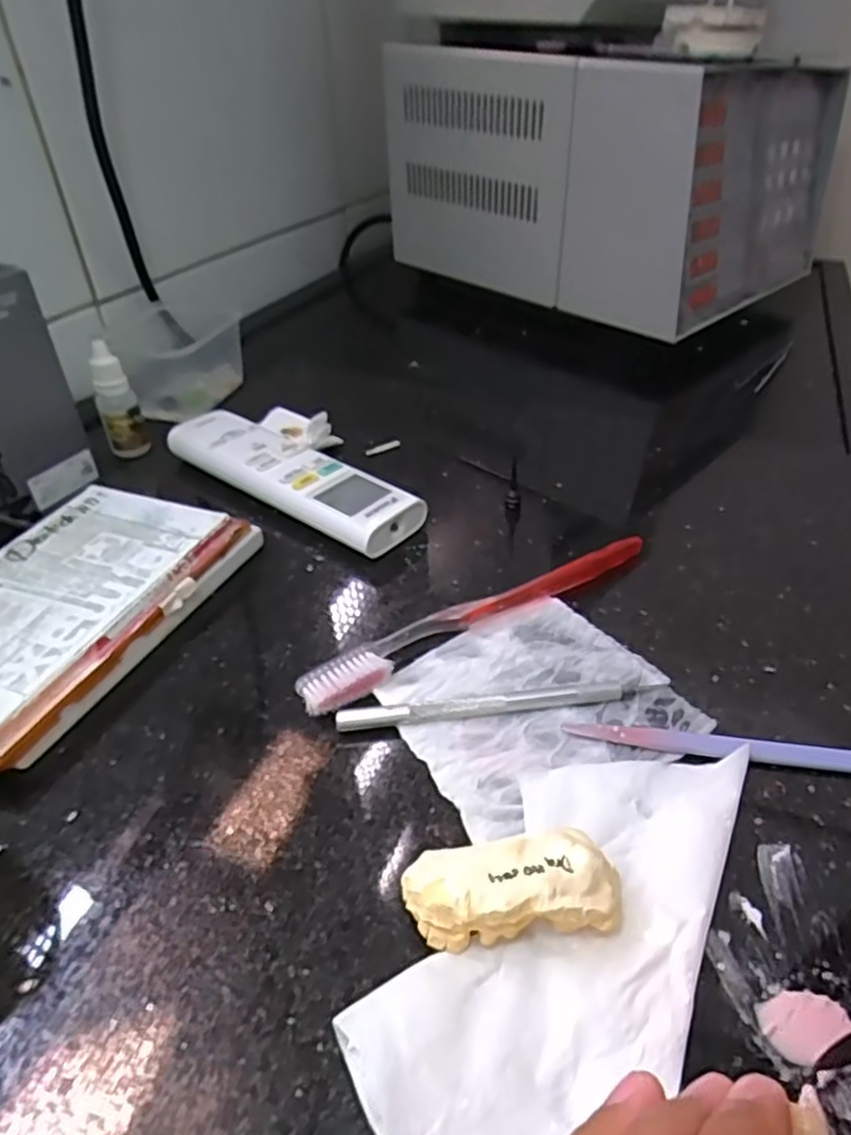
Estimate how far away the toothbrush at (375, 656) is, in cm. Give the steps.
Edge pixels: (303, 704), (640, 537)
Actual span across the view ≈ 17.8 cm
Apparent span = √((640 - 303)² + (704 - 537)²) = 376 px
Focal length ≈ 680 px
Depth = focal length × actual span / apparent span = 680 × 17.8 / 376 = 32.2 cm
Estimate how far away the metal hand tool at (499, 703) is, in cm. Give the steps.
Edge pixels: (334, 722), (667, 686)
Actual span across the view ≈ 13.7 cm
Apparent span = √((667 - 334)² + (722 - 686)²) = 335 px
Depth = focal length × actual span / apparent span = 680 × 13.7 / 335 = 27.8 cm
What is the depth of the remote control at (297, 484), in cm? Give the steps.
Edge pixels: (198, 416), (417, 531)
Actual span across the view ≈ 14.4 cm
Apparent span = √((417 - 198)² + (531 - 416)²) = 247 px
Depth = focal length × actual span / apparent span = 680 × 14.4 / 247 = 39.6 cm
